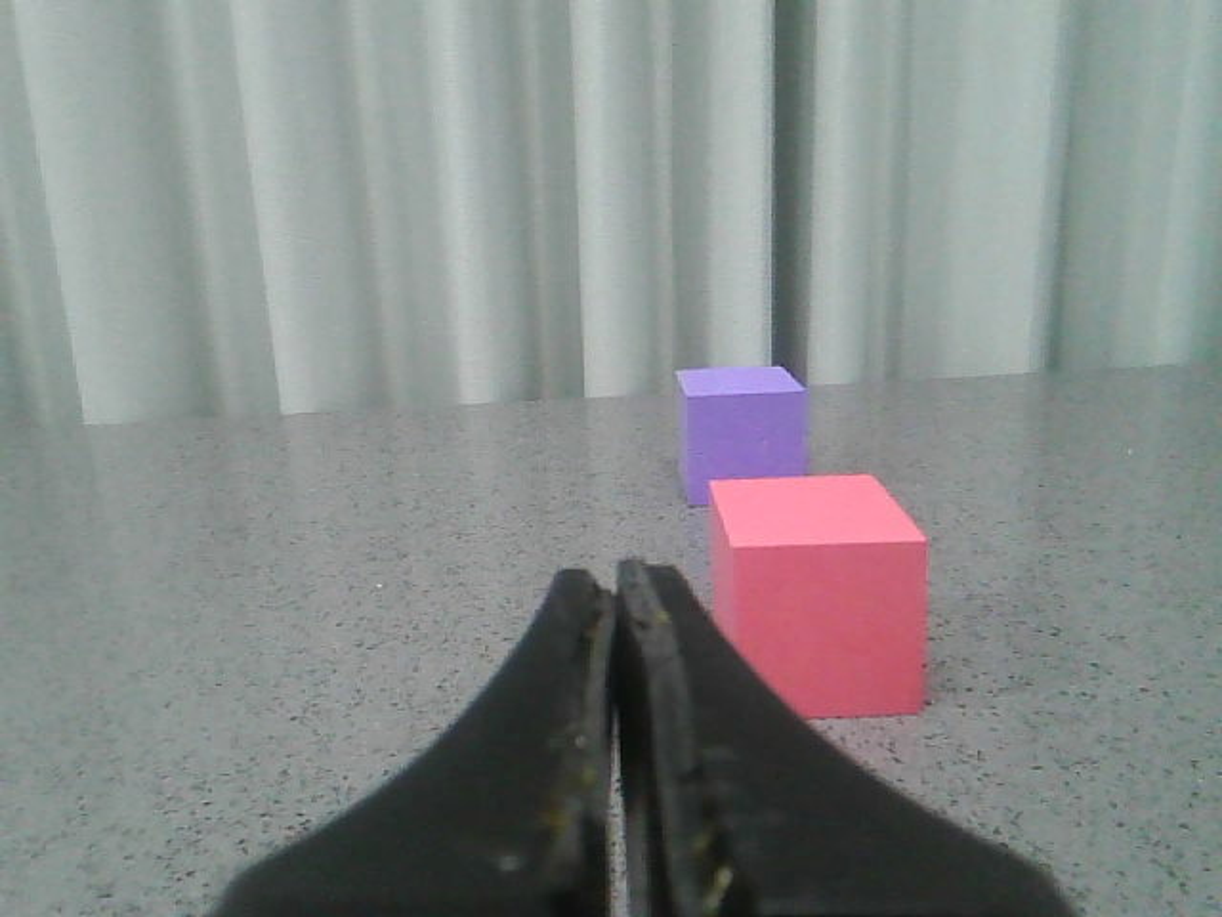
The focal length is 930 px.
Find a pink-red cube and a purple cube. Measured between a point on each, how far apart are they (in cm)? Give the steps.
Pink-red cube: at (820, 595), depth: about 29.1 cm
Purple cube: at (743, 432), depth: about 47.8 cm
Gap in the image plane: about 4.7 cm
Depth gap = 47.8 - 29.1 = 18.7 cm
Distance = sqrt(gap in the image plane^2 + depth gap^2) = sqrt(4.7^2 + 18.7^2) = 19.3 cm
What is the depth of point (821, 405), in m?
0.67
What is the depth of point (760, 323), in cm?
71.8
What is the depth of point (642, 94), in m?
0.69
